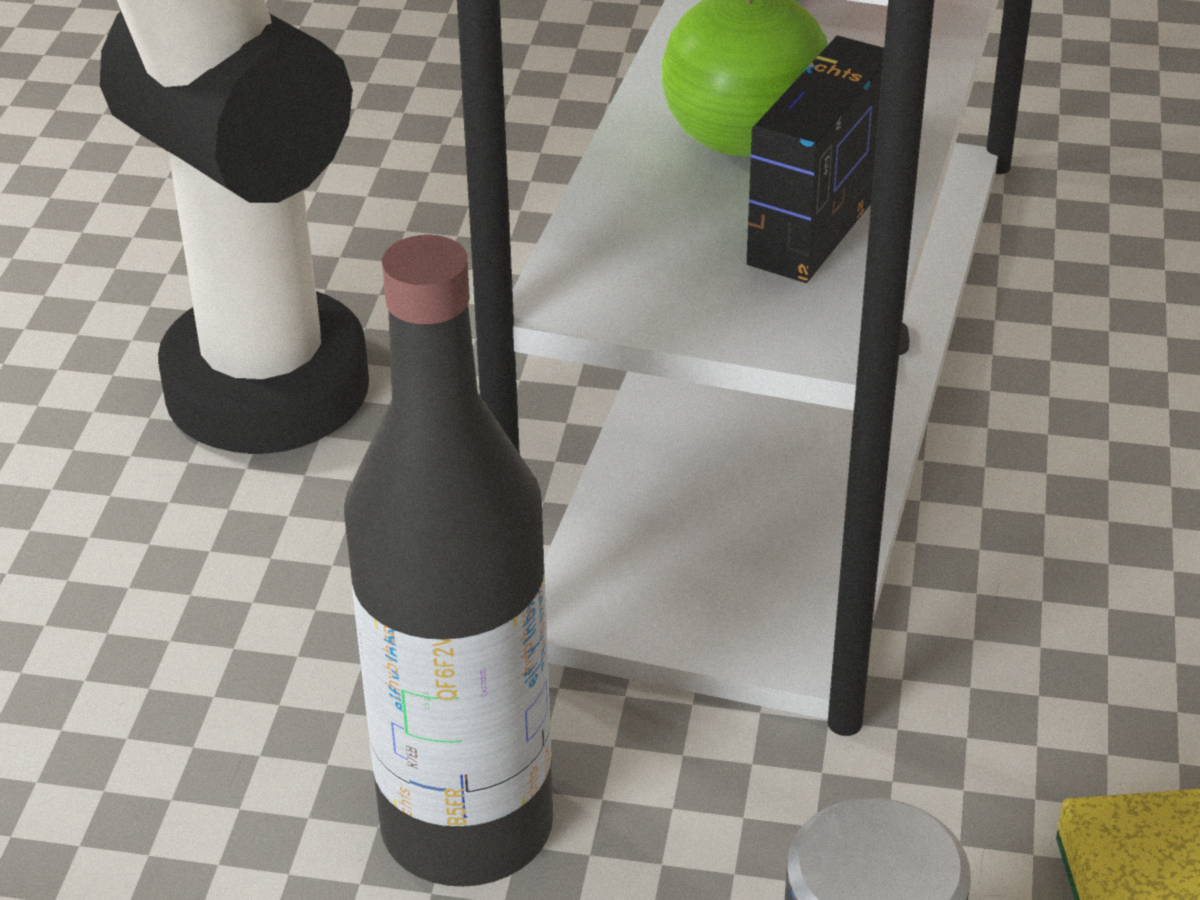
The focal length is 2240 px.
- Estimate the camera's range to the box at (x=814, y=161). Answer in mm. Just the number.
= 903
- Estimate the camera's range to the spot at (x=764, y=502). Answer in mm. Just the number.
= 1114
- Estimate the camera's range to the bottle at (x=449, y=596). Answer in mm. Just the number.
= 839
